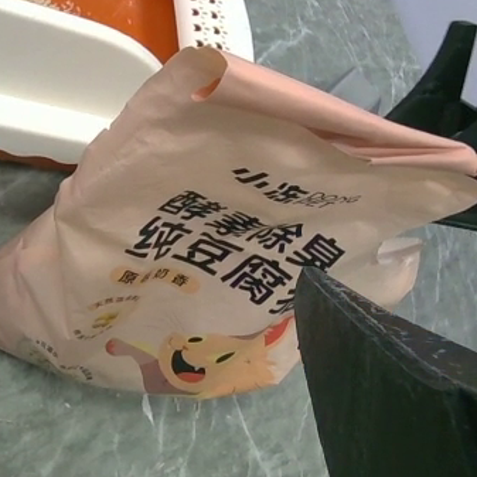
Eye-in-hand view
Q: Along the tool's pointing axis, how far past the tip is the bag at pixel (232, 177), in mm? A rough figure will do. Don't use digits.
A: sixty-eight millimetres
Q: lateral delta fingertips to the bag
(in mm) A rough figure will do. Don't use digits.
A: right by thirty-two millimetres
